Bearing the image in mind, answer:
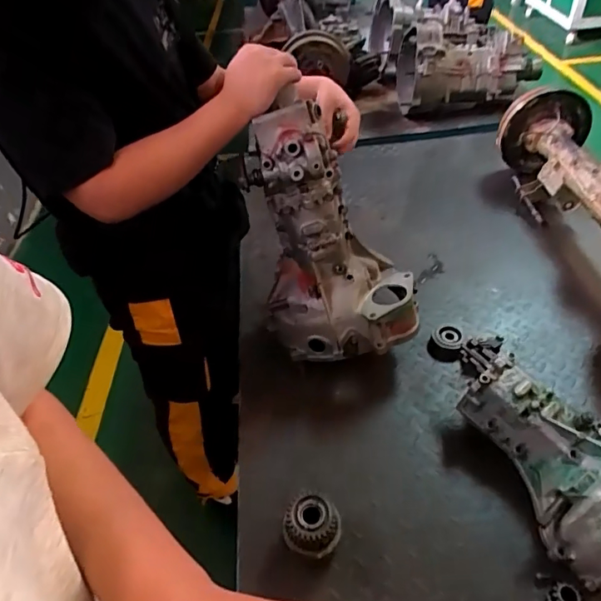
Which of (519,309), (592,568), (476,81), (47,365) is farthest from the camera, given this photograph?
(476,81)

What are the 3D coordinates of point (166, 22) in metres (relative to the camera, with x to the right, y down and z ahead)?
(-0.237, -0.490, 0.849)

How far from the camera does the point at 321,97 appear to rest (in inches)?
33.05

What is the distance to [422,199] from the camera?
1.312m

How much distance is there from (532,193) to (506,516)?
85.8 cm

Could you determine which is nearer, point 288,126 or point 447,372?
point 288,126

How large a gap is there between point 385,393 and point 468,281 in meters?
0.355

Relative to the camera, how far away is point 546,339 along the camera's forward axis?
3.132 feet

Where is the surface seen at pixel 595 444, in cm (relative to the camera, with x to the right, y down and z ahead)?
(40.8, 19.9, 66.7)

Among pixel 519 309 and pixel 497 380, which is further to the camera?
pixel 519 309

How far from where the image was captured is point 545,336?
3.149 feet

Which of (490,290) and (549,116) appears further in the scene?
(549,116)

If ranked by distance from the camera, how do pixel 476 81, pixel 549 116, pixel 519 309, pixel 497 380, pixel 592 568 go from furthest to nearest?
pixel 476 81
pixel 549 116
pixel 519 309
pixel 497 380
pixel 592 568

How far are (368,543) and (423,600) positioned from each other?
0.322 ft

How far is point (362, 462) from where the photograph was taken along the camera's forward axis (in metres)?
0.792

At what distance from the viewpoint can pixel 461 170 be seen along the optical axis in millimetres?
1383

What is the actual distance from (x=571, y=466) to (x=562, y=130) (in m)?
0.950

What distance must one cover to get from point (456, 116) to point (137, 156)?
133.1 centimetres

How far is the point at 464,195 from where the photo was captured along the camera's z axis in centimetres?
131.9

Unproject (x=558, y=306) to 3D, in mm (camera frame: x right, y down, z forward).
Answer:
(541, 13, 1008)

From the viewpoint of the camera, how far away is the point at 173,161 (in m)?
0.651

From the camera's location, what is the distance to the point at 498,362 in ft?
2.513

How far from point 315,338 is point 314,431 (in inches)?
6.28
